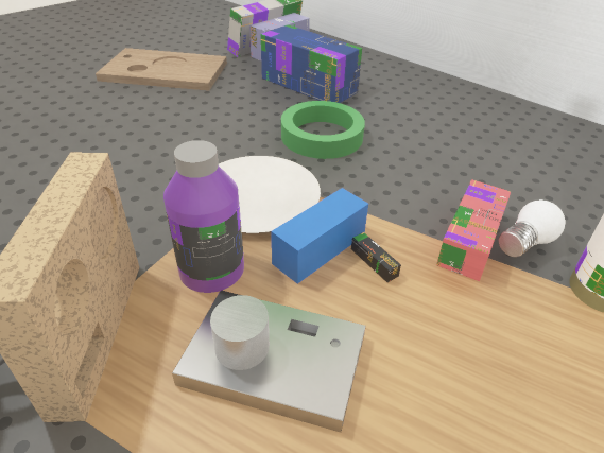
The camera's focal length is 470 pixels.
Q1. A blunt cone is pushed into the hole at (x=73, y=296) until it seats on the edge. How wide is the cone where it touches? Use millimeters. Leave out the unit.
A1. 46

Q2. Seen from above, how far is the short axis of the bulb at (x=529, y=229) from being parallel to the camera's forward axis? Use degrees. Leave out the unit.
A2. 38

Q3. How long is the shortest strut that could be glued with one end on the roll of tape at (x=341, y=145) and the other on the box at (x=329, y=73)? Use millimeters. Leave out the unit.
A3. 33

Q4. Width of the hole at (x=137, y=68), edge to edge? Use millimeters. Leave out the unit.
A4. 28

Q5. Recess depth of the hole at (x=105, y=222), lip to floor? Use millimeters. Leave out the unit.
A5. 4

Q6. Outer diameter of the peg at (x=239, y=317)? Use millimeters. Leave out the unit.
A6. 38

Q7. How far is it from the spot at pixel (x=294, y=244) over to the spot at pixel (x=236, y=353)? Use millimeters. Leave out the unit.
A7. 105

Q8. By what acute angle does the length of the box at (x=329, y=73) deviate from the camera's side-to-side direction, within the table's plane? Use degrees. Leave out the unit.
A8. 39

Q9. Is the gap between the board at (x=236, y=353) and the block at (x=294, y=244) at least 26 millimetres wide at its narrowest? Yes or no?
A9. yes

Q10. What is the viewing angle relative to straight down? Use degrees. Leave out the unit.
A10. 49

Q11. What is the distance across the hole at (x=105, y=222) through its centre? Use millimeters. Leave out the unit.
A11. 51

